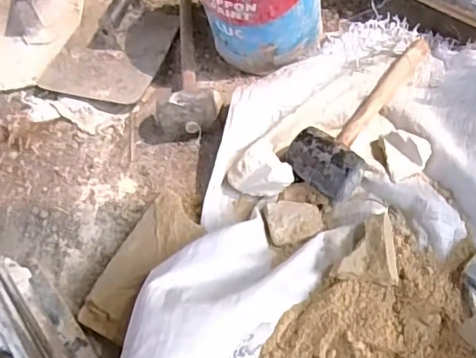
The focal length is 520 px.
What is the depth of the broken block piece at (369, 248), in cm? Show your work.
Opposite edges: (384, 211), (385, 286)
Physical size ≈ 9.5 cm
Size in the image = √((385 − 384)² + (286 − 211)²) = 75 px
Depth = focal length × physical size / size in the image = 520 × 9.5 / 75 = 65.9 cm
